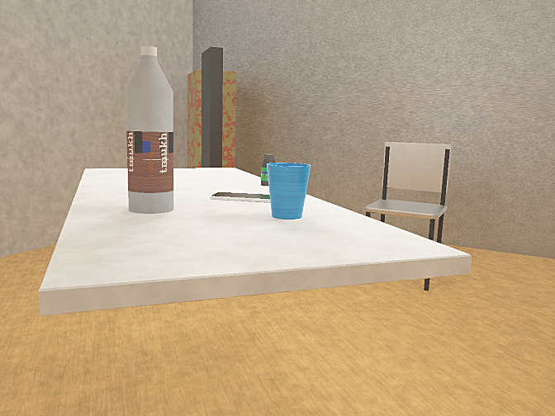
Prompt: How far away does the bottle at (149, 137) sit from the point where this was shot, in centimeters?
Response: 86.7 centimeters

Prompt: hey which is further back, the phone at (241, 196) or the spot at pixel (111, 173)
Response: the spot at pixel (111, 173)

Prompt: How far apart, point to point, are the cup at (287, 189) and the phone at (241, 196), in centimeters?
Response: 24.2 centimeters

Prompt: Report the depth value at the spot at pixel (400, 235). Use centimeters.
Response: 77.5 centimeters

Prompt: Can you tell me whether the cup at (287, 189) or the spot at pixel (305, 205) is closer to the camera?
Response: the cup at (287, 189)

